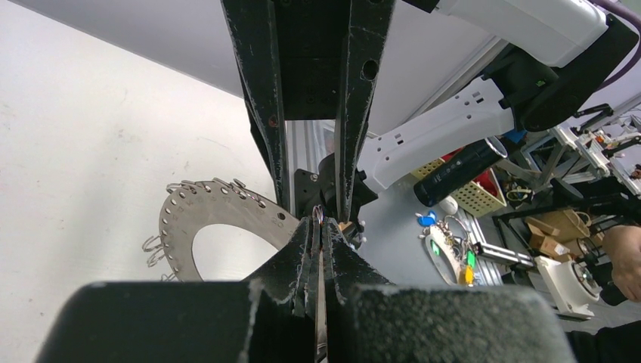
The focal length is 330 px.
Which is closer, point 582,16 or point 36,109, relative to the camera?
point 582,16

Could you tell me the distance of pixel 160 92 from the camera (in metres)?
0.526

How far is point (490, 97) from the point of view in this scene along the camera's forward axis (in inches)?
14.99

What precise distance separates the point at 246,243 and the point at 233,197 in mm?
289

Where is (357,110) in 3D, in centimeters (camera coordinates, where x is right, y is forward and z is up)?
(1.6, 16.2, 3.7)

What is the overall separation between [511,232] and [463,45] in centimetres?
278.6

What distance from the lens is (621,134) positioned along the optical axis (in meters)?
2.730

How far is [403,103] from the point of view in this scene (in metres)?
0.780

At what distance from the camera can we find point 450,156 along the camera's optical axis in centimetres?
79.1

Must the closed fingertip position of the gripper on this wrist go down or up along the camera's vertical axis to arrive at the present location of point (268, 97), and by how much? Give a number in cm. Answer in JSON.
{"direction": "up", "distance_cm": 6.1}

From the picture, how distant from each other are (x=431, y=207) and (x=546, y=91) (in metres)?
0.468

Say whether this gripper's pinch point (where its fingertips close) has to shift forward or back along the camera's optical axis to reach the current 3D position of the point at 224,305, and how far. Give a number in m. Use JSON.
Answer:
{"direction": "back", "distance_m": 0.117}

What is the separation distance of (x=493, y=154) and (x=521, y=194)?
9.657ft

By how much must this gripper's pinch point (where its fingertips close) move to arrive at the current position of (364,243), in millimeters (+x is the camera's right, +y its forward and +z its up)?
(74, 446, -88)

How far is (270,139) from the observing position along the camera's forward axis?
167 mm

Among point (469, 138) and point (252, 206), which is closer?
point (252, 206)

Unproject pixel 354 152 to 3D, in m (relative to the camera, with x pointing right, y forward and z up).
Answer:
(0.016, 0.169, 0.016)

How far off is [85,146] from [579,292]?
106.9 cm

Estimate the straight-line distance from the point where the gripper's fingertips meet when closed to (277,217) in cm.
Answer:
3.7

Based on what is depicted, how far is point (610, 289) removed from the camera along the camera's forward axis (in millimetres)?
840

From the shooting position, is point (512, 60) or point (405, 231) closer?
point (512, 60)

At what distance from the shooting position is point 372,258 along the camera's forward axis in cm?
58.3

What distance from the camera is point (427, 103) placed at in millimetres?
771

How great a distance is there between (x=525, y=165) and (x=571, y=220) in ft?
2.212

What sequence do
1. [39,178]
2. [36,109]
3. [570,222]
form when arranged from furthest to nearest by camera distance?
[570,222]
[36,109]
[39,178]

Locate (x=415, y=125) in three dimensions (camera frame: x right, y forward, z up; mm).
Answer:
(121, 437, 78)

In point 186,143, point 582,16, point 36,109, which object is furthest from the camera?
point 186,143
